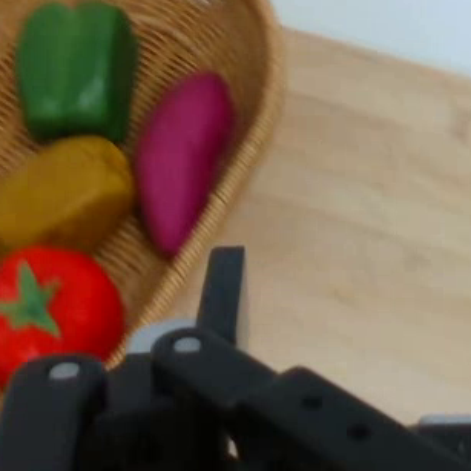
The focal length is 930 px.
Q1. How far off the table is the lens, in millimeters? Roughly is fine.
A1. 524 mm.

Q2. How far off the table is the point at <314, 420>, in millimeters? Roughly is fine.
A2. 413 mm.

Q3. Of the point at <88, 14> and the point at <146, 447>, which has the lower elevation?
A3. The point at <88, 14>.

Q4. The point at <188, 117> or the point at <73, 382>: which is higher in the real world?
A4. The point at <73, 382>.

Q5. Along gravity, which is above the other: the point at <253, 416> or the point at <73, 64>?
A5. The point at <253, 416>.

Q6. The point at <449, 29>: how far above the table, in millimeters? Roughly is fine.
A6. 0 mm.

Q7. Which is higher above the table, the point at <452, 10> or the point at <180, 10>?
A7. The point at <180, 10>.

